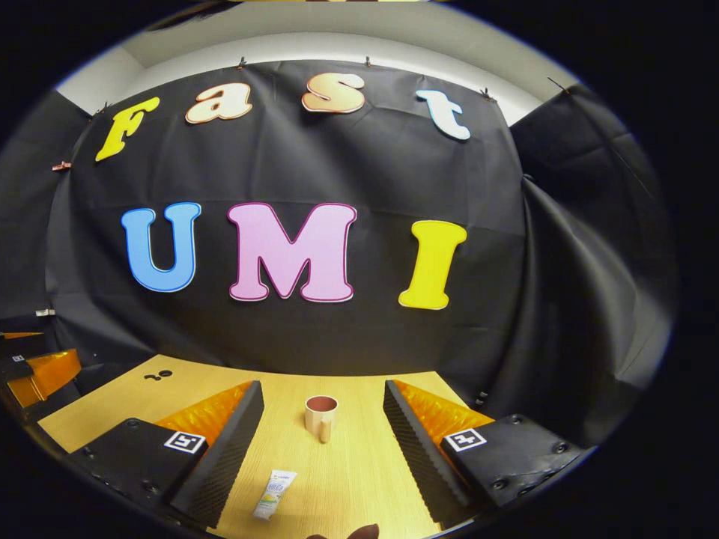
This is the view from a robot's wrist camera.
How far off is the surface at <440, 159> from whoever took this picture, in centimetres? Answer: 67.2 centimetres.
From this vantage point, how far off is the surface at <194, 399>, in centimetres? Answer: 49.4 centimetres.
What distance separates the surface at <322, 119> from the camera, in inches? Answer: 23.5 inches.
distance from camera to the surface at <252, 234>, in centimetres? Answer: 61.6 centimetres.
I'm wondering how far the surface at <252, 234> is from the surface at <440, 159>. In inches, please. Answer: 24.9 inches.
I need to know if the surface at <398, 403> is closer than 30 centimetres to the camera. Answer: Yes.
